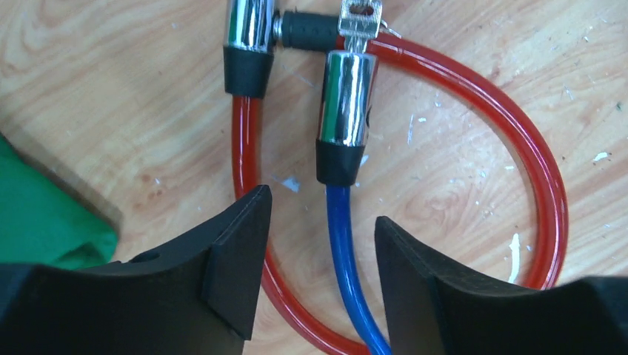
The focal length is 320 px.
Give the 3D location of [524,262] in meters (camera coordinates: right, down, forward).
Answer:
(0.119, 0.048, 0.183)

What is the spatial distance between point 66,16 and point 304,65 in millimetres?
128

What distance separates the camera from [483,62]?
0.159 meters

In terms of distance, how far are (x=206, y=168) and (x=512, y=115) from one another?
0.165m

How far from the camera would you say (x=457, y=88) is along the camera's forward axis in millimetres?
158

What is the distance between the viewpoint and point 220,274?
0.085 m

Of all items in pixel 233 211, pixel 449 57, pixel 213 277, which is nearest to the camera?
pixel 213 277

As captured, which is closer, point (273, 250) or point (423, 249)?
point (423, 249)

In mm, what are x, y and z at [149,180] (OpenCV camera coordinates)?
(-99, 0, 185)

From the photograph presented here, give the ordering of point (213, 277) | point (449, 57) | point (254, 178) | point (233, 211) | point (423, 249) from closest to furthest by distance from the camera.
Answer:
1. point (213, 277)
2. point (423, 249)
3. point (233, 211)
4. point (449, 57)
5. point (254, 178)

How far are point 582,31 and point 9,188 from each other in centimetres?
29.7

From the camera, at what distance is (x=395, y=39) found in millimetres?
151

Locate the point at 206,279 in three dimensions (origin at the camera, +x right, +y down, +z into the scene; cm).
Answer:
(-2.7, 2.4, 7.7)

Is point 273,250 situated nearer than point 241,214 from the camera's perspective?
No

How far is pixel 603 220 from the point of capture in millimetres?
174

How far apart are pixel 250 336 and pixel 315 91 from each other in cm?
11.8

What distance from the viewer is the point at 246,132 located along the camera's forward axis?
0.166 meters

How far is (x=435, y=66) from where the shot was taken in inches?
6.03

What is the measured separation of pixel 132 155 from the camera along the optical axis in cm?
18.2

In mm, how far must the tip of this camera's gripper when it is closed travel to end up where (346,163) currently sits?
30

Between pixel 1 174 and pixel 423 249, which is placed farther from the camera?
pixel 1 174

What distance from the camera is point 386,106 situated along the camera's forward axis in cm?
16.7

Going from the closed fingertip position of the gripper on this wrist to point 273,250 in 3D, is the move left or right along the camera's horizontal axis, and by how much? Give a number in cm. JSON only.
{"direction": "left", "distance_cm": 2.7}

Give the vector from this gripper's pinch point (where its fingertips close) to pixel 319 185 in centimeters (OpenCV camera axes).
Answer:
(0.1, -1.6, 3.0)

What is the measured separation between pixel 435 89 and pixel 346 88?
55 millimetres

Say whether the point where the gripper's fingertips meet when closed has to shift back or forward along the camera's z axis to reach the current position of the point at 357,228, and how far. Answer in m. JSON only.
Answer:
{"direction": "forward", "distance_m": 0.035}

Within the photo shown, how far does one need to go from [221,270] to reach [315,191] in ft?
0.327
